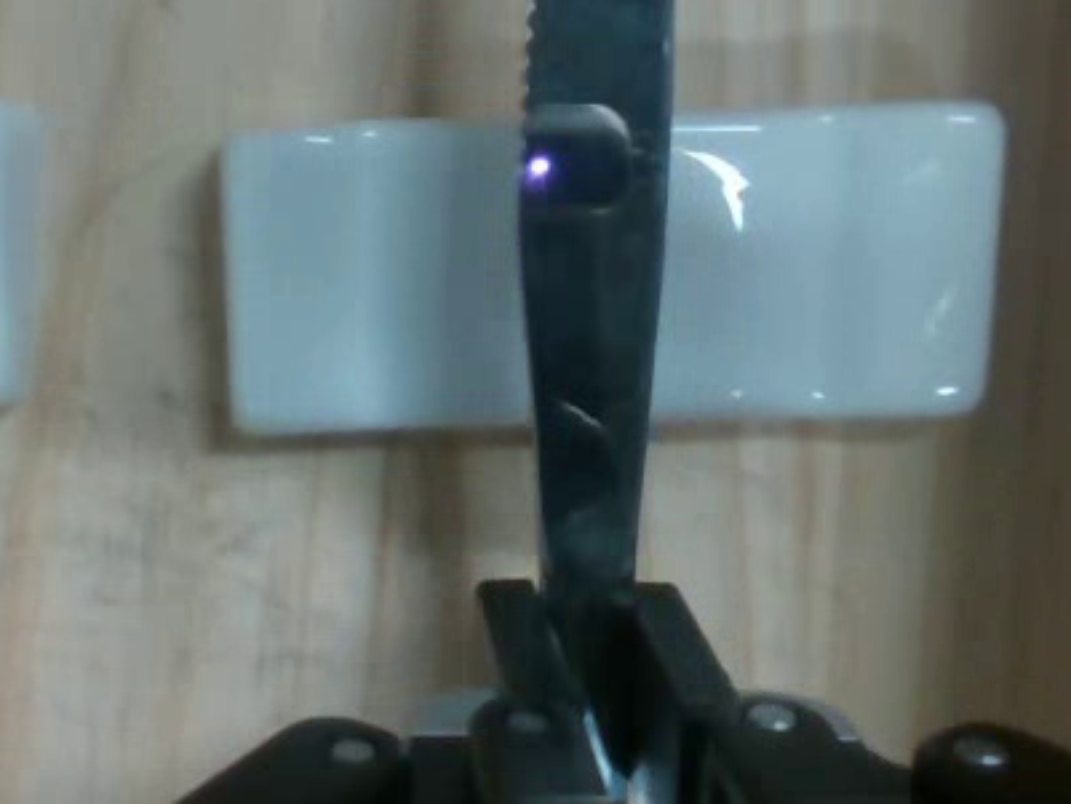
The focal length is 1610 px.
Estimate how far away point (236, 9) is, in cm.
24.4
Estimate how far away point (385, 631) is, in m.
0.248
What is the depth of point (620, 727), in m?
0.167
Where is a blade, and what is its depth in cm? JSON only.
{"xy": [599, 57], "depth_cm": 16.5}
